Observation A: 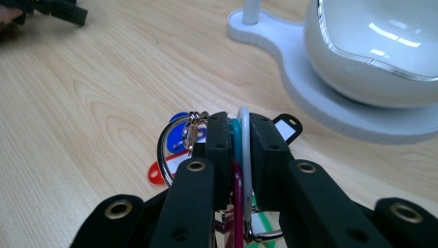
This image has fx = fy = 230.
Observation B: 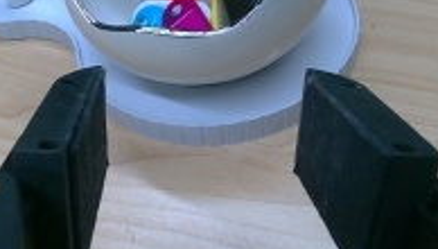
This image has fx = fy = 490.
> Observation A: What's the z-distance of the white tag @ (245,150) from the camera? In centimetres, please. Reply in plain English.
9.2 cm from the camera.
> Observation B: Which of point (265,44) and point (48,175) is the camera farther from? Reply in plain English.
Looks like point (265,44).
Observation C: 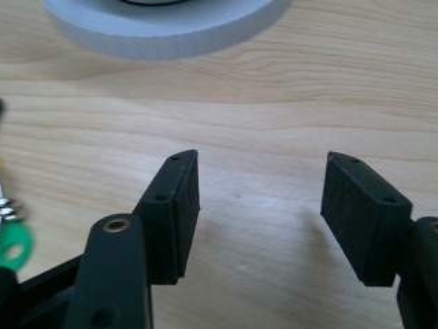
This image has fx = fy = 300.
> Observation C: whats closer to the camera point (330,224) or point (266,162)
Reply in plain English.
Closer: point (330,224)
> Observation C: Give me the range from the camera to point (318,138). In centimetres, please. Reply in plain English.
It's 13.2 cm away.
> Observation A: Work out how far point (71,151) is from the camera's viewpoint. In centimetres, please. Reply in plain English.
Approximately 20.1 cm.
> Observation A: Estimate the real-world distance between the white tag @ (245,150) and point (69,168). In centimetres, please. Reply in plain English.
Close to 17.2 cm.
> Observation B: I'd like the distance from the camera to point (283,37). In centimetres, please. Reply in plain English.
Somewhere near 21.8 cm.
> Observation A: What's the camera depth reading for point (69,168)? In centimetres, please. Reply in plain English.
Roughly 19.1 cm.
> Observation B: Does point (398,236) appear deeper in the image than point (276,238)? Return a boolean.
false
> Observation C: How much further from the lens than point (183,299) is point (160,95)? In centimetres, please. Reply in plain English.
Approximately 4.9 cm.
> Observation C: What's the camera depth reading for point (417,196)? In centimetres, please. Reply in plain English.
It's 11.5 cm away.
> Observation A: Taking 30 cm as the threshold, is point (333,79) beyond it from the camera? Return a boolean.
false
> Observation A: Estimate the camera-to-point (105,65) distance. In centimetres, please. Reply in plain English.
Roughly 26.8 cm.
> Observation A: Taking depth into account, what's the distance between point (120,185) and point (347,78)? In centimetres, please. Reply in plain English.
Best guess: 19.2 cm.
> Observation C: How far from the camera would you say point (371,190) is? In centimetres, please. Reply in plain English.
Somewhere near 7.0 cm.
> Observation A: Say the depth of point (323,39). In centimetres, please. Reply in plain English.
Point (323,39) sits about 16.1 cm away.
